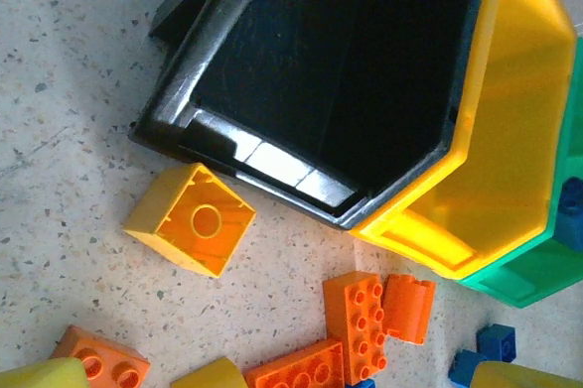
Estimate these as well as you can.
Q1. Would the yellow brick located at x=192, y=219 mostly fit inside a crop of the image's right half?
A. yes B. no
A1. B.

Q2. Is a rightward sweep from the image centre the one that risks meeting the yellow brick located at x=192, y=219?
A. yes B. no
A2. B.

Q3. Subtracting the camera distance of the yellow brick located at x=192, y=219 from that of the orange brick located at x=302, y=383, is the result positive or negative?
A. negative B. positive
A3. B.

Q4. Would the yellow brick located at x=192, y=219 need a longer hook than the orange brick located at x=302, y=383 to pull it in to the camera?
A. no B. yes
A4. A.

